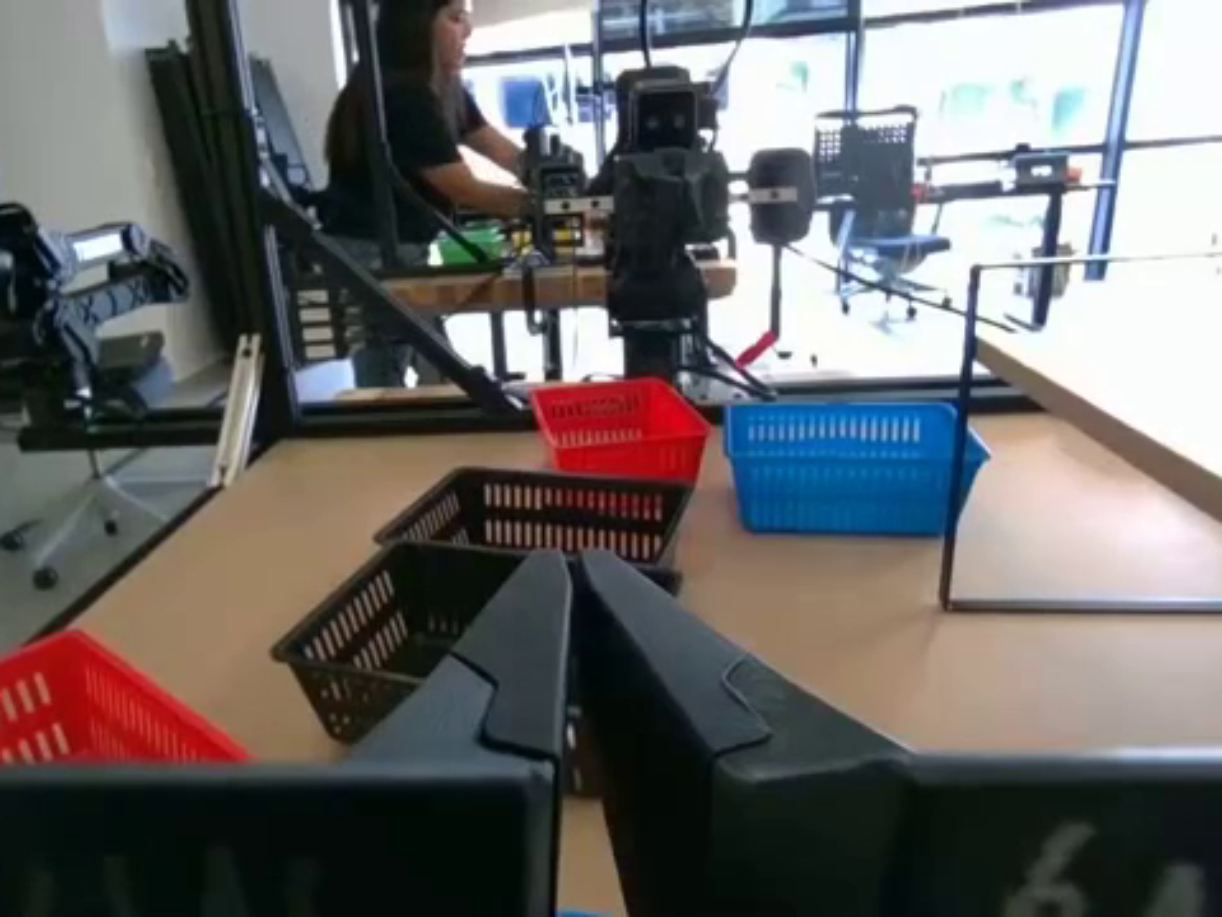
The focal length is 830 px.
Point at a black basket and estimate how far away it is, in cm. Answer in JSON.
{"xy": [525, 510], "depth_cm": 55.0}
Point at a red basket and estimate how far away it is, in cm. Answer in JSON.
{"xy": [57, 704], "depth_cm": 37.8}
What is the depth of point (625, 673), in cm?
8.1
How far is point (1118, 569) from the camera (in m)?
0.474
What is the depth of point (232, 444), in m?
0.781
